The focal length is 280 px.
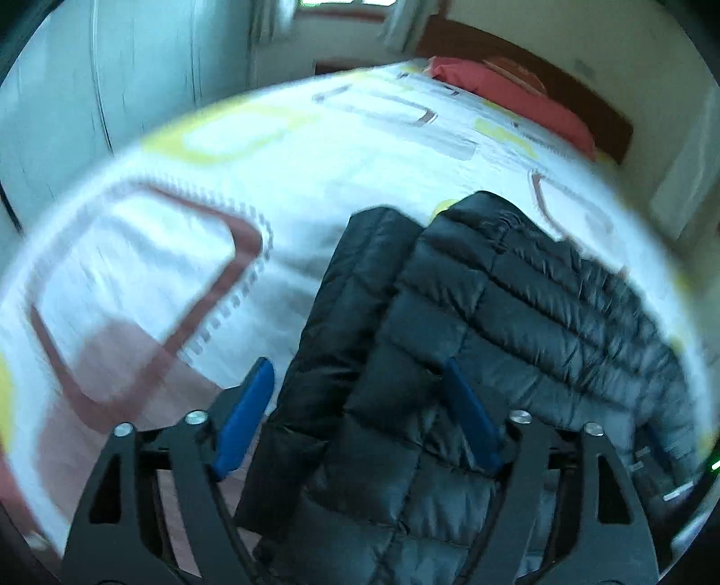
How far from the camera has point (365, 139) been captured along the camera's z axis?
0.348m

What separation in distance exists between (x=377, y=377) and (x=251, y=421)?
57 millimetres

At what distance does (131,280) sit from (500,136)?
75.2cm

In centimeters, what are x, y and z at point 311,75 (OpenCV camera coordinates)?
(-38.0, -170.5, 167.9)

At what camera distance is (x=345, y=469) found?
92 millimetres

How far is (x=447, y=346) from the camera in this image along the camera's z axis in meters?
0.131

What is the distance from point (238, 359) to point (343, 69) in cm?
173.9

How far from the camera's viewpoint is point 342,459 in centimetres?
9.5

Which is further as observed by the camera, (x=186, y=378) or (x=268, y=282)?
(x=268, y=282)

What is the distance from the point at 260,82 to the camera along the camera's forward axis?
5.967ft

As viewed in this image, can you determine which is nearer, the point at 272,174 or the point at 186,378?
the point at 186,378

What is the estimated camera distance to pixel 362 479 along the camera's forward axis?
0.290 ft

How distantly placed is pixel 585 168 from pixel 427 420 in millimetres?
1022

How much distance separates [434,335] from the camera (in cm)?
13.4

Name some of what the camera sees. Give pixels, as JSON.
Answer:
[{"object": "jacket", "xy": [473, 293]}]

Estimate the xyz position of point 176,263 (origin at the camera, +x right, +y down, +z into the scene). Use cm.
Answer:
(-14.2, -2.3, 18.1)

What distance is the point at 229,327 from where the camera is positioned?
0.165 m

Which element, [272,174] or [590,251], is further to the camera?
[590,251]
